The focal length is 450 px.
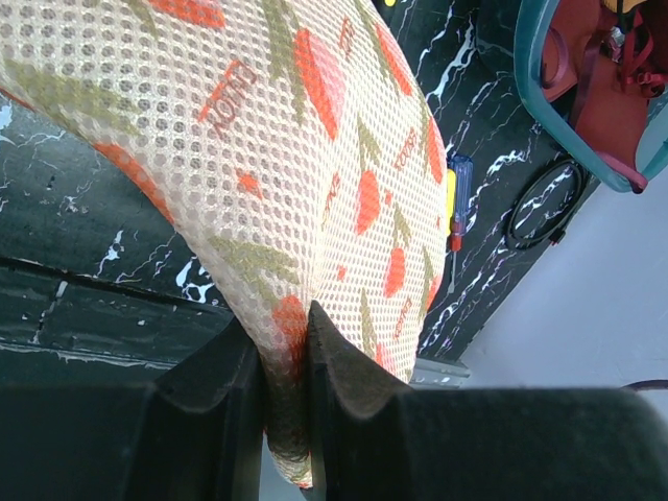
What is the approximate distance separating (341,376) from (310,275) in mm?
33

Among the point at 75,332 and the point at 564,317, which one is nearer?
the point at 75,332

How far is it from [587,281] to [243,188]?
2.428ft

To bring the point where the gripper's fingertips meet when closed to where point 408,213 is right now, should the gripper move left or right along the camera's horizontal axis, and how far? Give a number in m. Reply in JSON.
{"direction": "right", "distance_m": 0.047}

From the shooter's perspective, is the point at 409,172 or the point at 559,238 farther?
the point at 559,238

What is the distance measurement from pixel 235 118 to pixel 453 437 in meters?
0.08

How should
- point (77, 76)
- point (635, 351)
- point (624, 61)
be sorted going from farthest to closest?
point (635, 351), point (624, 61), point (77, 76)

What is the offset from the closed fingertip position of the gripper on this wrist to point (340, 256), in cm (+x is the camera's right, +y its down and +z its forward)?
(1.9, -1.7, 0.5)

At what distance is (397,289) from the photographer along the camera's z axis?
19.8 cm

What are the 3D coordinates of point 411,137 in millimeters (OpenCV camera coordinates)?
(30, -45, 183)

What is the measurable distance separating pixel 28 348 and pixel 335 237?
1.018 ft

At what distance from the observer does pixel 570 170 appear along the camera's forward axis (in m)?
0.62

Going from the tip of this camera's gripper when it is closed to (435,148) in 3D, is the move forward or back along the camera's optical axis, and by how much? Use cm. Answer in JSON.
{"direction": "forward", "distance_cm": 5.7}

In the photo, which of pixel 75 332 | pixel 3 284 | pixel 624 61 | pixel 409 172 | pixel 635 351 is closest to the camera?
pixel 409 172

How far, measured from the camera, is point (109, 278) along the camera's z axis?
33.6cm

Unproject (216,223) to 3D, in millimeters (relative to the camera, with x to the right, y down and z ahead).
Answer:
(-24, -5, 91)

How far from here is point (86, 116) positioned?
81 mm

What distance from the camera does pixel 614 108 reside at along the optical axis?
523 mm

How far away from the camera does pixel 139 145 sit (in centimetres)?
8.4

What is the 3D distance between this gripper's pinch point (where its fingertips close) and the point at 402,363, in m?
0.09

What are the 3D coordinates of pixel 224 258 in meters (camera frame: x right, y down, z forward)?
(-0.023, 0.002, 0.093)

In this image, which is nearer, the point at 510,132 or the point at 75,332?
the point at 75,332

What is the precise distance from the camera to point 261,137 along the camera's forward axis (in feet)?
0.33

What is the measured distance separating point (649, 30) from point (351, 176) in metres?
0.49

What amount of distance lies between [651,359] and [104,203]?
0.70 m

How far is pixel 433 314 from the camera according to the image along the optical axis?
64.0 cm

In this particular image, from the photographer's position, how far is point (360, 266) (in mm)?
168
